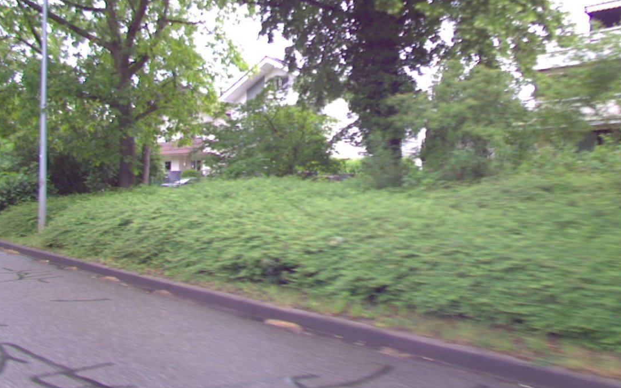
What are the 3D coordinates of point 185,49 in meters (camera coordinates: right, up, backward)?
(-4.36, 4.92, -19.96)

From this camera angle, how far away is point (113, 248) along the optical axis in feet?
35.4

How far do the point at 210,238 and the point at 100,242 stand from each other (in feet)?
10.4

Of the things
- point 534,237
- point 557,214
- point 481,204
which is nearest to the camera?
point 534,237

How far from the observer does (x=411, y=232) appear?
7344mm

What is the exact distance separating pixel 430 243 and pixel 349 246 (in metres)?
1.17

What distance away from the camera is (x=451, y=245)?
21.5 feet

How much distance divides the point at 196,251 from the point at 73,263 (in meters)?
3.53

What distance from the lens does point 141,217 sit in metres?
10.8

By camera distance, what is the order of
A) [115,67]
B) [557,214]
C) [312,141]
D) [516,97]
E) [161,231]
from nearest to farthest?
[557,214] < [161,231] < [516,97] < [115,67] < [312,141]

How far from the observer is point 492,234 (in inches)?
260

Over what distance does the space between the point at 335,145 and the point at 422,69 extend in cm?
336

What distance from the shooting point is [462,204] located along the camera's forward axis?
9.47 m

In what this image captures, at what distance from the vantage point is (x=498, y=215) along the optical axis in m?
7.51

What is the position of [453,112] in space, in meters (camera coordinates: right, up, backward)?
(2.80, 1.56, -10.99)

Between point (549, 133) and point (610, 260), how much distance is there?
742 centimetres

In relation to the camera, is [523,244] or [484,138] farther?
[484,138]

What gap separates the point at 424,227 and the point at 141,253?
5.25m

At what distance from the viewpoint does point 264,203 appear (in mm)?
10275

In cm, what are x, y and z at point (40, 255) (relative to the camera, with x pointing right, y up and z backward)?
(-566, -125, -1237)

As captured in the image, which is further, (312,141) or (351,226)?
(312,141)

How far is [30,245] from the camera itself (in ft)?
45.9
